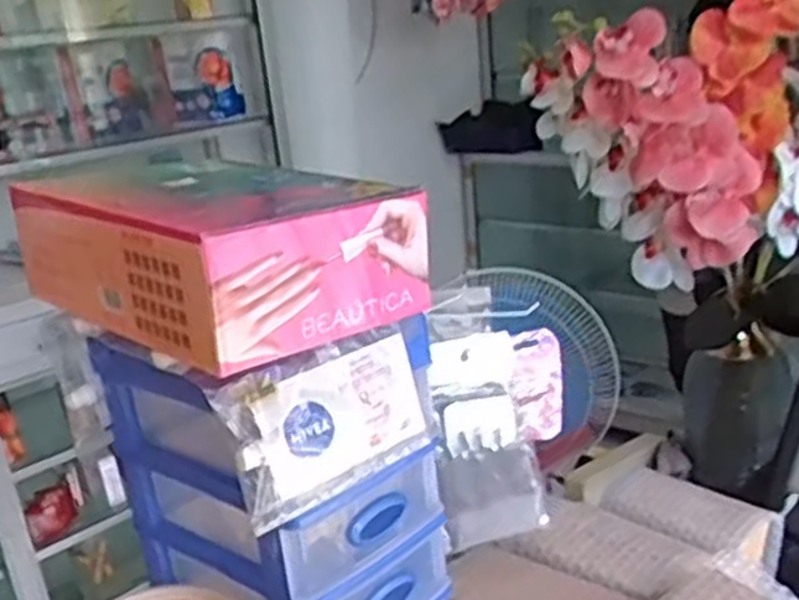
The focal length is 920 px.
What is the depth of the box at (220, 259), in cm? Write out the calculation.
Opposite edges: (22, 264), (428, 264)
Physical size ≈ 22.9 cm
Size in the image = 428 − 22 = 406 px
Depth = focal length × physical size / size in the image = 920 × 22.9 / 406 = 51.9 cm
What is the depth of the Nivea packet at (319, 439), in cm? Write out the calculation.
Opposite edges: (211, 407), (427, 331)
Physical size ≈ 12.6 cm
Size in the image = √((427 − 211)² + (407 − 331)²) = 229 px
Depth = focal length × physical size / size in the image = 920 × 12.6 / 229 = 50.6 cm
